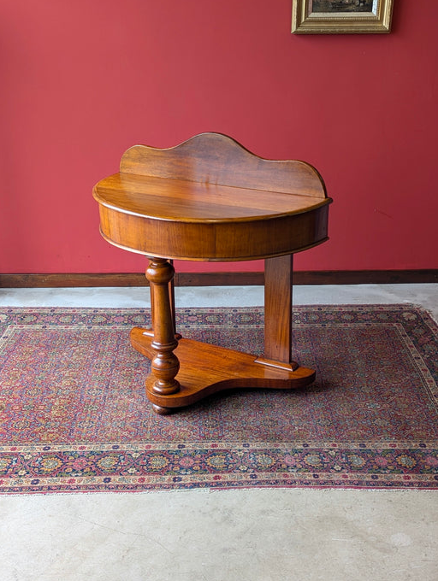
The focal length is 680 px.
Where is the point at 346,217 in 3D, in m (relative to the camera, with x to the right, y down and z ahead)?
(0.86, -0.49, 4.56)

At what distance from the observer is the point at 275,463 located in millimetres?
2888

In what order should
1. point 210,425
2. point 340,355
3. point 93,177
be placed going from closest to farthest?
1. point 210,425
2. point 340,355
3. point 93,177

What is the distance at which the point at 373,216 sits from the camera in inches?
180

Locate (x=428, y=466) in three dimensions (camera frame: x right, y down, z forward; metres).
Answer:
(0.88, 0.74, 2.87)

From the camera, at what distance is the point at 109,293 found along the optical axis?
183 inches

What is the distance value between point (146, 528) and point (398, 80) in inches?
125

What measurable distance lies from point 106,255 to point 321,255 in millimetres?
1490

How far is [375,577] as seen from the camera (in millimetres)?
2319

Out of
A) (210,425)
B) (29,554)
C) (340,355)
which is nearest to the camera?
(29,554)

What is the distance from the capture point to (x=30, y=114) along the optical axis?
4328 mm

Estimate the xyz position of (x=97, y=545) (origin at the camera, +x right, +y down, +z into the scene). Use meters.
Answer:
(-0.44, 0.92, 2.45)

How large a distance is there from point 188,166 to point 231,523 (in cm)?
166

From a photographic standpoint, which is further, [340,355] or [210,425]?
[340,355]

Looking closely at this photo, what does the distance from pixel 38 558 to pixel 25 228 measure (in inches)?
105

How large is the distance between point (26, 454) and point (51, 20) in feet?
8.79

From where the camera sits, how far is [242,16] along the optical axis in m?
4.13

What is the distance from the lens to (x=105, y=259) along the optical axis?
4.70 meters

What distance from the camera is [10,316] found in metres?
4.25

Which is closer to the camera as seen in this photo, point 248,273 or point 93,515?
point 93,515

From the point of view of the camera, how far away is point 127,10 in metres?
4.12

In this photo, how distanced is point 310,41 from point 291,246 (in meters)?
2.01
